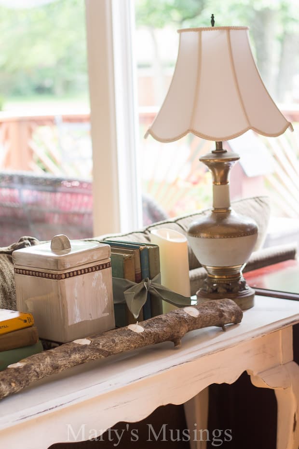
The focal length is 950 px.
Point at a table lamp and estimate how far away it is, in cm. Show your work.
Position in the image: (220, 116)
Edges: (212, 17), (227, 297)
Span in pixels = √((227 - 212)² + (297 - 17)²) = 280 px
True span ≈ 67.1 cm
Distance from the camera = focal length × true span / span in pixels = 950 × 67.1 / 280 = 227.7 cm
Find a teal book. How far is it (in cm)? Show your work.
Position in the image: (143, 267)
Edges: (129, 242), (151, 317)
Span in pixels = √((151 - 129)² + (317 - 242)²) = 78 px
True span ≈ 18.0 cm
Distance from the camera = focal length × true span / span in pixels = 950 × 18.0 / 78 = 219.2 cm
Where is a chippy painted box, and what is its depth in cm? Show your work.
Position in the image: (65, 287)
Edges: (33, 246), (101, 331)
Span in pixels = √((101 - 33)² + (331 - 246)²) = 109 px
True span ≈ 23.4 cm
Distance from the camera = focal length × true span / span in pixels = 950 × 23.4 / 109 = 203.9 cm
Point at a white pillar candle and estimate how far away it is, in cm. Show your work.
Position in the image: (172, 261)
Edges: (167, 229), (175, 308)
Span in pixels = √((175 - 167)² + (308 - 229)²) = 79 px
True span ≈ 19.2 cm
Distance from the camera = focal length × true span / span in pixels = 950 × 19.2 / 79 = 230.9 cm
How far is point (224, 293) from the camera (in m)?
2.34
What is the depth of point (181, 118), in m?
2.28
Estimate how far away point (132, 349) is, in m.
2.04
